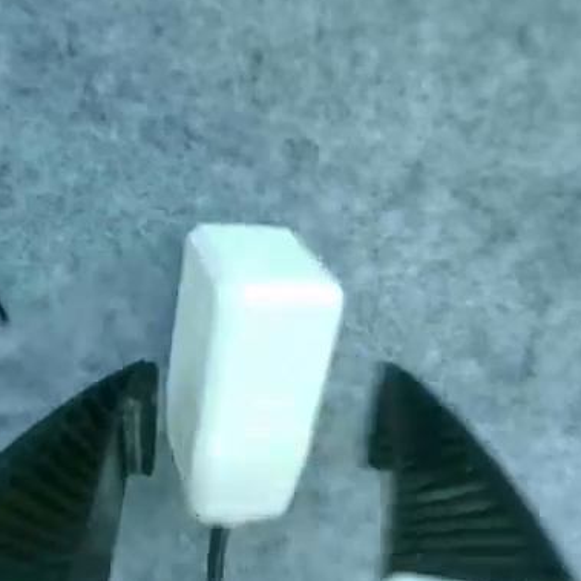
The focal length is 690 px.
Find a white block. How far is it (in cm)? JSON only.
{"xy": [250, 305], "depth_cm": 11.3}
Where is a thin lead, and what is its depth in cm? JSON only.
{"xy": [216, 572], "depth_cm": 16.1}
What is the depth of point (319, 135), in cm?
13.5
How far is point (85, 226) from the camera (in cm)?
14.3
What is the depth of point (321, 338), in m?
0.117
